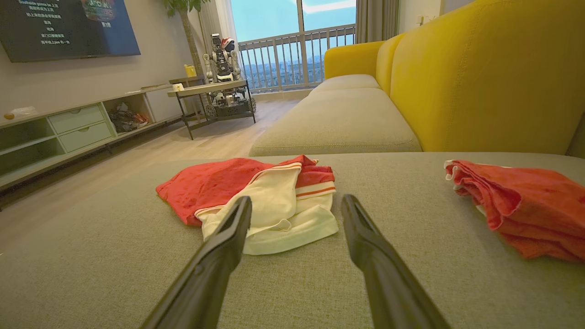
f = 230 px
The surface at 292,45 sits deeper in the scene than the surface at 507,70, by 3.21 meters.
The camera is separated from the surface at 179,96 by 2.05 meters.
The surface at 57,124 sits 1.64 meters from the camera.
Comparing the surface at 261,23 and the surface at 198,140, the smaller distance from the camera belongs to the surface at 198,140.
